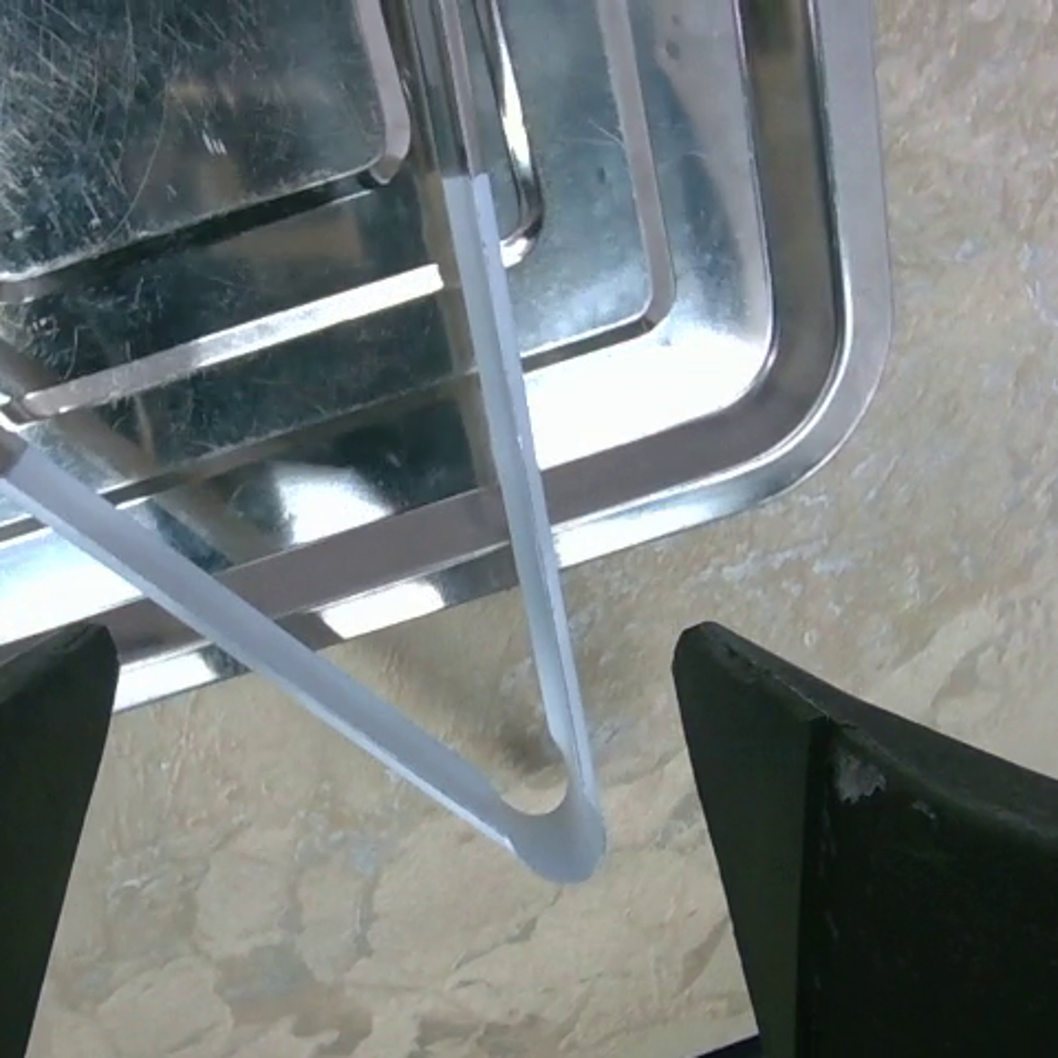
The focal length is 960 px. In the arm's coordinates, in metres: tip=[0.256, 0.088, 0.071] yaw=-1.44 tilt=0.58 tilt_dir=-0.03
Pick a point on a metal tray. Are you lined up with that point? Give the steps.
Metal tray: at (128, 166)
Going straight down, the gripper lands at: (369, 529)
Error right in the image: about -0.043 m
Error up in the image: about 0.073 m
Image right, in the arm's axes = (cos(yaw), sin(yaw)) = (cos(-1.44), sin(-1.44)) = (0.130, -0.991)
Image up, in the arm's axes = (-sin(yaw), cos(yaw)) = (0.991, 0.130)
Move = error right * image right + error up * image up = -0.043 * (0.130, -0.991) + 0.073 * (0.991, 0.130) = (0.067, 0.052) m
New position = tip + move = (0.256, 0.088) + (0.067, 0.052) = (0.323, 0.140) m
Length of the move = sqrt(0.067^2 + 0.052^2) = 0.085 m
Lined up (within 0.02 m)? 0.085 >= 0.02, so no
